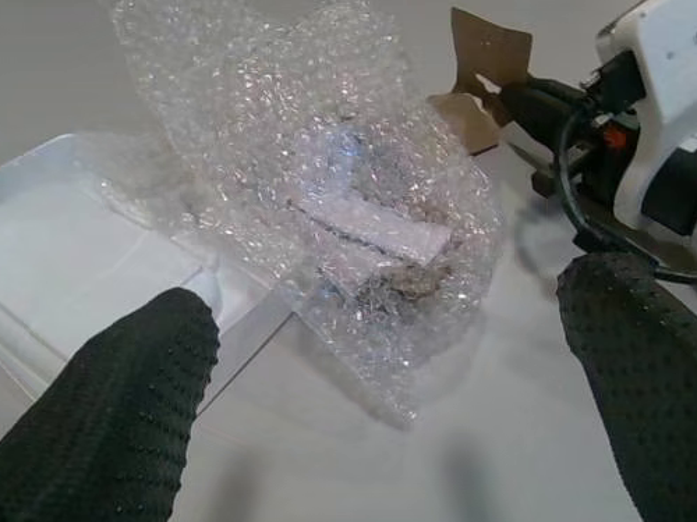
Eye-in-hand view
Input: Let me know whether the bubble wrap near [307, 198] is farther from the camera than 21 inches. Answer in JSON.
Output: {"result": false}
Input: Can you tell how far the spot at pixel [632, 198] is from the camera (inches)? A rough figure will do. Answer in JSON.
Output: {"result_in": 11}
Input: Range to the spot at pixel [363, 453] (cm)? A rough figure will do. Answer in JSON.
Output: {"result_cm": 20}
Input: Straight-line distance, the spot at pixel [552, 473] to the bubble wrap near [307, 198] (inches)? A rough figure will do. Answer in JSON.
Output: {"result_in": 6}
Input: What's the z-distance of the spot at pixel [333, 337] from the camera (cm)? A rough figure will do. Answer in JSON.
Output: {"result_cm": 21}
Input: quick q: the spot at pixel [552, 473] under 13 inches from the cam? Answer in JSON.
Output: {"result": true}
